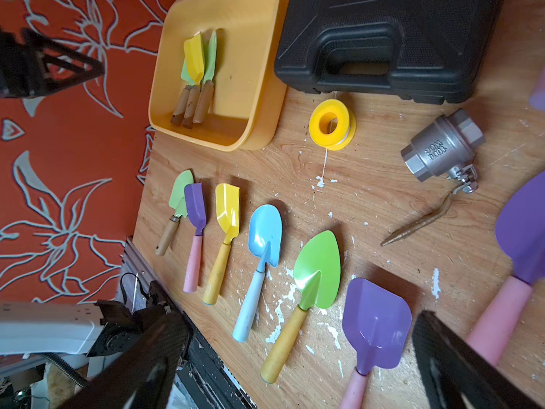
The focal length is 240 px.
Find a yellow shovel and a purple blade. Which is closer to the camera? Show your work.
Yellow shovel: at (225, 191), depth ≈ 44.0 cm
Purple blade: at (376, 316), depth ≈ 27.6 cm
Depths: 27.6 < 44.0
Closer to the camera: purple blade
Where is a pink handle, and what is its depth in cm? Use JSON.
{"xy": [492, 331], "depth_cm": 20.3}
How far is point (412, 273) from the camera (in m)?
0.27
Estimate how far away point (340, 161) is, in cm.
33.0
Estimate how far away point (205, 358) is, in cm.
47.5
